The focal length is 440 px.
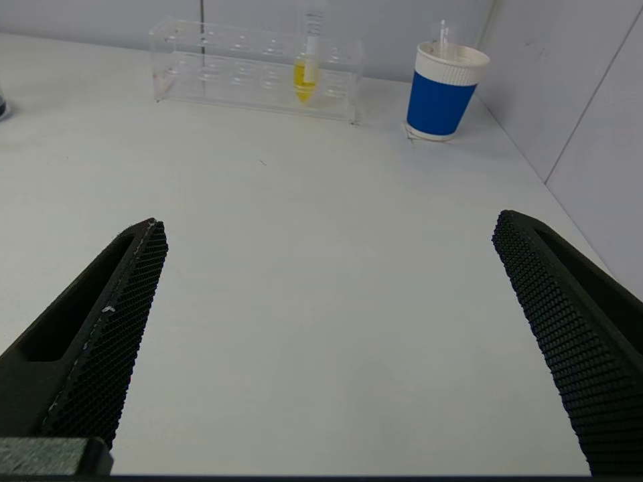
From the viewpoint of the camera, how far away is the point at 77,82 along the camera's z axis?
509 millimetres

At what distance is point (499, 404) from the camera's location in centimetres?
24.8

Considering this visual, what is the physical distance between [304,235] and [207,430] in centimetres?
16.8

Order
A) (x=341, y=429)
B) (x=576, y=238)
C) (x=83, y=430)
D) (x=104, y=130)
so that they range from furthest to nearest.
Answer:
1. (x=104, y=130)
2. (x=576, y=238)
3. (x=341, y=429)
4. (x=83, y=430)

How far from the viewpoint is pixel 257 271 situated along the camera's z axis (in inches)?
11.92

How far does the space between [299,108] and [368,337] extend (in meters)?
0.338

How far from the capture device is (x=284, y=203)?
37.2cm

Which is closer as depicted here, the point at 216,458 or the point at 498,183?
the point at 216,458

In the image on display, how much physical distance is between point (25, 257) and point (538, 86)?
1.717ft

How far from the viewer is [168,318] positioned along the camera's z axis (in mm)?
260

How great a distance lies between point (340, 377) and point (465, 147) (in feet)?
1.165

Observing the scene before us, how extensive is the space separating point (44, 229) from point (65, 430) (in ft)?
0.942

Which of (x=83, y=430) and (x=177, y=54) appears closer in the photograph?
(x=83, y=430)

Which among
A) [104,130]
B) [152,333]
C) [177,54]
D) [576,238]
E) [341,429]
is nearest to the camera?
[341,429]

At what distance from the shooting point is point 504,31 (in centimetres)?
58.9

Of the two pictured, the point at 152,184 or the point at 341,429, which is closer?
the point at 341,429

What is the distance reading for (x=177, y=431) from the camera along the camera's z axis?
0.682ft

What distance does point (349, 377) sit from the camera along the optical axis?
0.247 m

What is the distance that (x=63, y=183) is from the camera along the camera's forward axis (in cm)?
35.1

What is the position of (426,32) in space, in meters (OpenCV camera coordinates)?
(0.152, -0.302, 0.642)

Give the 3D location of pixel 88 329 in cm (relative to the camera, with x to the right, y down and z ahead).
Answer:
(-4.6, 1.7, 8.2)

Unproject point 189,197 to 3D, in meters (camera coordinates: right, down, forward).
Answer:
(-0.111, -0.036, 0.359)

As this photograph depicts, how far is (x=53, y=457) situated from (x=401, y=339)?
236 millimetres
